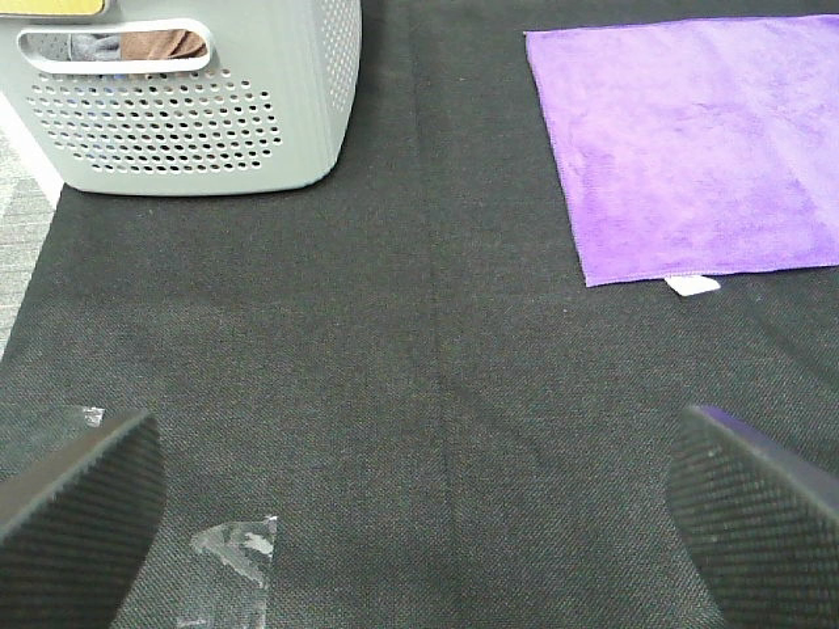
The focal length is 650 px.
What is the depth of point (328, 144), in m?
0.402
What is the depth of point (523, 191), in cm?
40.9
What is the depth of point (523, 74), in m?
0.489
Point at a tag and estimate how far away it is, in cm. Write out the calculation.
Pixel: (690, 285)
Edge pixels: (669, 286), (720, 286)
Size in the image = 720 - 669 = 51 px
Physical size ~ 2.7 cm
Depth = focal length * physical size / size in the image = 650 * 2.7 / 51 = 34.4 cm
